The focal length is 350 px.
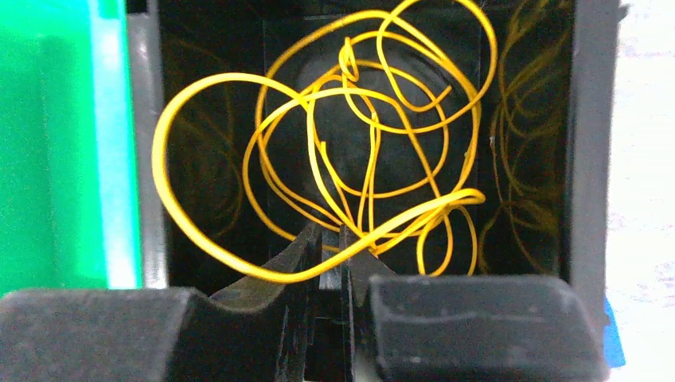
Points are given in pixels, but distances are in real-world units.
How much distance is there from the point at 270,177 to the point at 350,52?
0.066m

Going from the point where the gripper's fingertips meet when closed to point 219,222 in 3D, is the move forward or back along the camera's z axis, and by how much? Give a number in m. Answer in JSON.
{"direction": "back", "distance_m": 0.023}

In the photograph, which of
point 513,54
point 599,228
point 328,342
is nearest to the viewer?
point 599,228

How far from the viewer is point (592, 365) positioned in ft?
0.095

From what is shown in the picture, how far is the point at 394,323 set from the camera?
0.102 feet

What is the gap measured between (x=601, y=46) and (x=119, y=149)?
0.122 metres

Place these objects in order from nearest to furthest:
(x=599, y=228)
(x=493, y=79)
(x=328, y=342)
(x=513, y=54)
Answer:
(x=599, y=228), (x=513, y=54), (x=493, y=79), (x=328, y=342)

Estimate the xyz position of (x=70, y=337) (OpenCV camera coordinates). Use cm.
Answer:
(-2.4, 1.3, 3.0)

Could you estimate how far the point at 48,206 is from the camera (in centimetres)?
18.2

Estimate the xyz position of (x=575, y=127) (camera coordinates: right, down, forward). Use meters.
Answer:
(0.053, -0.014, 0.079)

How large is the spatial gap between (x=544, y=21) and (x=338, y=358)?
14.3 centimetres

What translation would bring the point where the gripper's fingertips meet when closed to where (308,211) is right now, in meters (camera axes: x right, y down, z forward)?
(-0.011, -0.008, 0.016)

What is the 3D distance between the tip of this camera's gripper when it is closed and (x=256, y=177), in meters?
0.042

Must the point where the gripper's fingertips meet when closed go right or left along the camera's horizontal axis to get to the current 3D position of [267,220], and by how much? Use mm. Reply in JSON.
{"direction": "left", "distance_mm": 28}

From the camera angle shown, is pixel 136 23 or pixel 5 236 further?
pixel 5 236

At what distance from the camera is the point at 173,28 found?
0.095 metres

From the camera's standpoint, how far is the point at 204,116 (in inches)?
4.47

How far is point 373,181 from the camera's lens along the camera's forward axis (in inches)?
6.34

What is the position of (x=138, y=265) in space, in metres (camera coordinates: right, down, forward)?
(-0.057, 0.021, 0.095)

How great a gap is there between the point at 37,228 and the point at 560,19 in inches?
9.39

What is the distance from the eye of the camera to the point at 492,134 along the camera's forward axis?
0.137m

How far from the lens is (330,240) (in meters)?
0.165

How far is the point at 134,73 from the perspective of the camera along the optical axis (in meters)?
0.091

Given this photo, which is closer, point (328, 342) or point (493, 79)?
point (493, 79)

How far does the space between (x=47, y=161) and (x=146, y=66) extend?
141 mm

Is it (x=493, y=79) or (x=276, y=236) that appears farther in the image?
(x=276, y=236)

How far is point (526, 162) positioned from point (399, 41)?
84 mm
